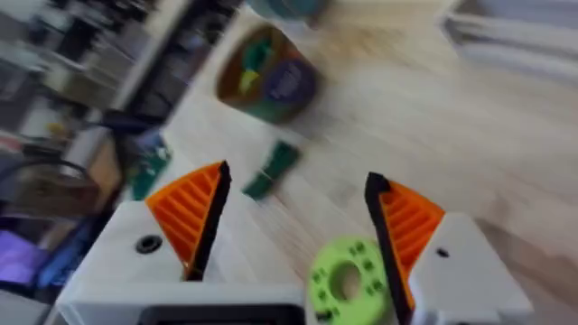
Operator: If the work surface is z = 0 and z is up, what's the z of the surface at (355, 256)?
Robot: Approximately 0.7 inches.
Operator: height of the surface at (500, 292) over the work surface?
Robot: Approximately 6.1 inches.
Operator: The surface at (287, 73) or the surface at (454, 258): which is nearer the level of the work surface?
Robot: The surface at (287, 73).
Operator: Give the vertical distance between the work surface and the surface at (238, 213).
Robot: Approximately 0.0 inches.
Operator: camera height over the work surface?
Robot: Approximately 11.1 inches.
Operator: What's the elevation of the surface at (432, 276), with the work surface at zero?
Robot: Approximately 6.6 inches.
